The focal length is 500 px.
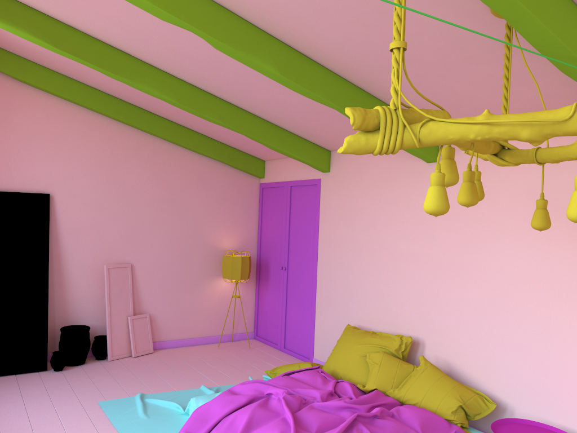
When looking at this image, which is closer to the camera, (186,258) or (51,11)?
(51,11)

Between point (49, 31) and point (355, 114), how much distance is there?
4087mm

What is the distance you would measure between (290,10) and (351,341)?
11.5ft

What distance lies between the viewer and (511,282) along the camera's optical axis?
4.44 metres

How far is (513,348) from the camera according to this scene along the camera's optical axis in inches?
174

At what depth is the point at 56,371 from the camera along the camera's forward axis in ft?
20.3

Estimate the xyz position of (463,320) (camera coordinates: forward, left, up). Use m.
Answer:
(4.85, -1.70, -0.95)

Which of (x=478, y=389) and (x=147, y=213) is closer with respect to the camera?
(x=478, y=389)

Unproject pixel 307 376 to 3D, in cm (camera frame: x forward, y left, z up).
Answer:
(511, -20, -158)

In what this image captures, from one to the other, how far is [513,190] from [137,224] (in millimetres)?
4996

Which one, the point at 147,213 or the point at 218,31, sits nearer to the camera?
the point at 218,31

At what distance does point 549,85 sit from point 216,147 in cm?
500

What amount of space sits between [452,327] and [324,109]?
2.58 metres

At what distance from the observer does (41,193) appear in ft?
21.1

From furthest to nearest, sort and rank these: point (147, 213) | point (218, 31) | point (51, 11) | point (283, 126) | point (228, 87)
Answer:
point (147, 213) > point (283, 126) > point (228, 87) > point (51, 11) > point (218, 31)

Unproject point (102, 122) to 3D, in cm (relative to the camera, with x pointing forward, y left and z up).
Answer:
(688, 256, 137)

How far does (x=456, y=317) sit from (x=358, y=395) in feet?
4.04

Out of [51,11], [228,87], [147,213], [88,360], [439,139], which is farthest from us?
[147,213]

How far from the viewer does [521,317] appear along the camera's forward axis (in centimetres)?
435

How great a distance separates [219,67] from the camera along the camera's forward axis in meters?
4.95

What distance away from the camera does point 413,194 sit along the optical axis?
5436mm

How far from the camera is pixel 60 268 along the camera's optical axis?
21.8ft

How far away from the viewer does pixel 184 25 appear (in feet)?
12.1
